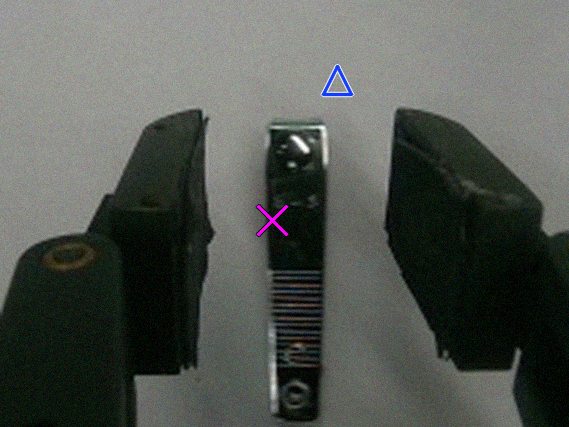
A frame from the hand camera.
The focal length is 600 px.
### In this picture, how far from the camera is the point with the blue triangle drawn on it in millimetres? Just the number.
129

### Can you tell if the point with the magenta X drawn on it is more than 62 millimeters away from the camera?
yes

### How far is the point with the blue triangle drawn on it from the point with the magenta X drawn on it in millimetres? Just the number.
36

